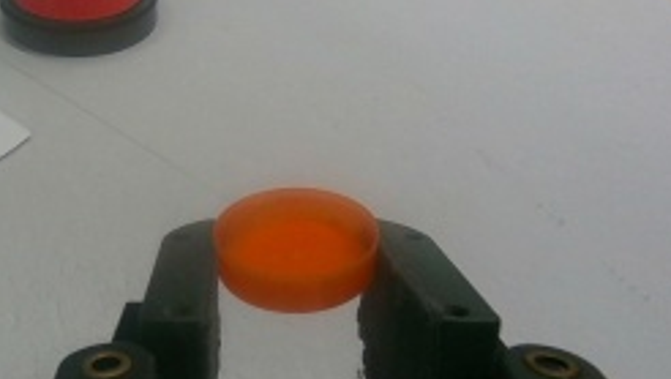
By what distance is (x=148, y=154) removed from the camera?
0.669 ft

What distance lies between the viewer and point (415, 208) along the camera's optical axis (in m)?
0.209

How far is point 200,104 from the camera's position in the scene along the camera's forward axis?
0.756 feet

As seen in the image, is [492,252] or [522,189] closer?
[492,252]

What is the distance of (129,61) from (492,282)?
6.55 inches

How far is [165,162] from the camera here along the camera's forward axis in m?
0.202

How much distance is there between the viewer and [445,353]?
67mm

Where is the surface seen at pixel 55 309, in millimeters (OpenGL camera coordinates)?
(-77, -33, -151)

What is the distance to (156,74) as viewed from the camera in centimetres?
23.9

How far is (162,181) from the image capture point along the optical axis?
195 mm

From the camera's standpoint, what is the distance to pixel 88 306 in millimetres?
154

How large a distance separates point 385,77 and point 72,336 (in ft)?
0.572

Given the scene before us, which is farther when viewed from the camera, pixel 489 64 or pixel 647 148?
pixel 489 64

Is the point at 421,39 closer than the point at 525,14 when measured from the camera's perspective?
Yes

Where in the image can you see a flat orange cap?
(295,244)

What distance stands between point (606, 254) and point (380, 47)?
13.4cm

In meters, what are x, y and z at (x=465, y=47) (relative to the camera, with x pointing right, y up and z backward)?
(0.059, 0.066, -0.300)

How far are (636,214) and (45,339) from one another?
7.95 inches
